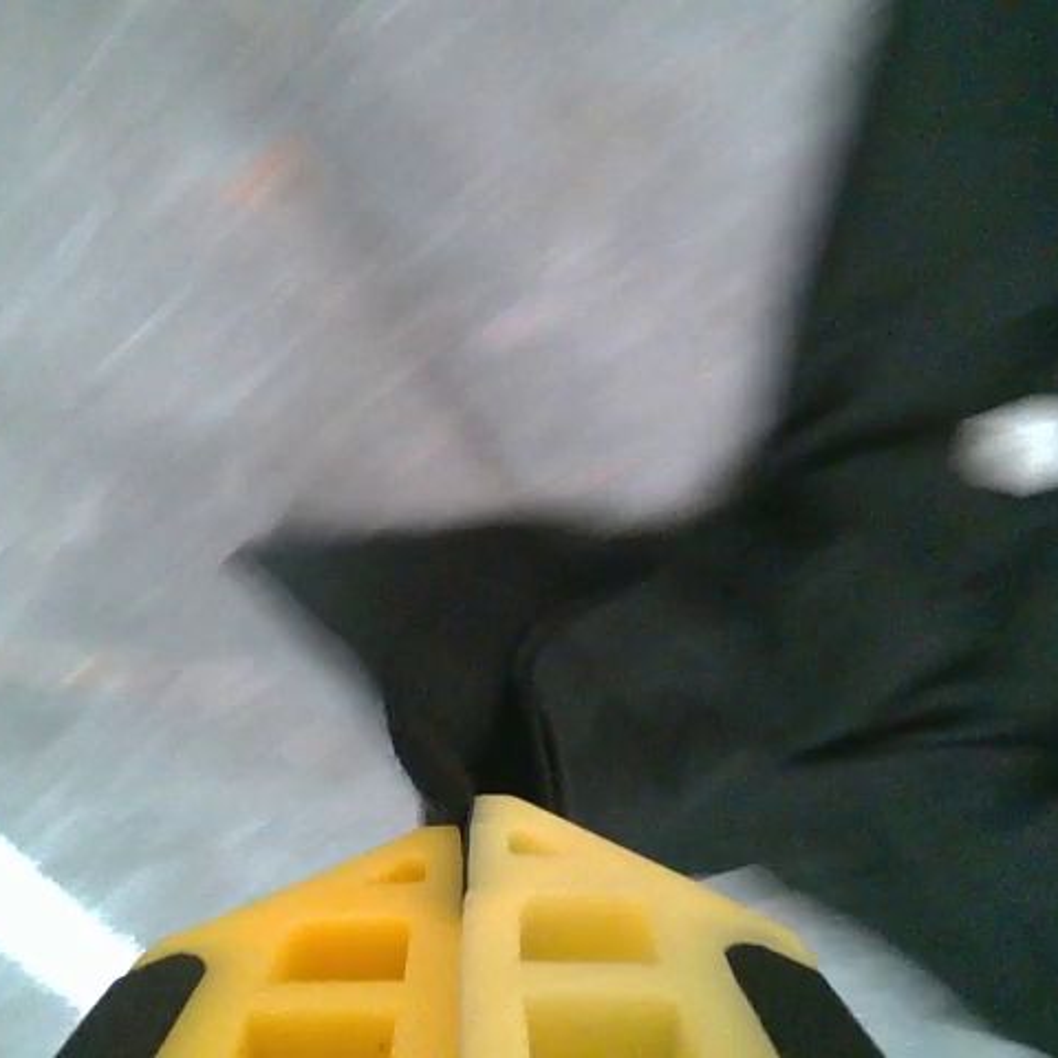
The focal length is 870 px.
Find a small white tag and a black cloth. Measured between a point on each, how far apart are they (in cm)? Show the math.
Small white tag: at (1030, 446), depth ≈ 27.9 cm
Black cloth: at (878, 682), depth ≈ 26.8 cm
Difference in the image plane ≈ 9.3 cm
Depth difference = 27.9 - 26.8 = 1.1 cm
Distance = √(difference in the image plane² + depth difference²) = √(9.3² + 1.1²) = 9.4 cm
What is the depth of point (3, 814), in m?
0.214
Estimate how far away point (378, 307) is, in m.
0.234
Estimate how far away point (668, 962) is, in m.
0.063
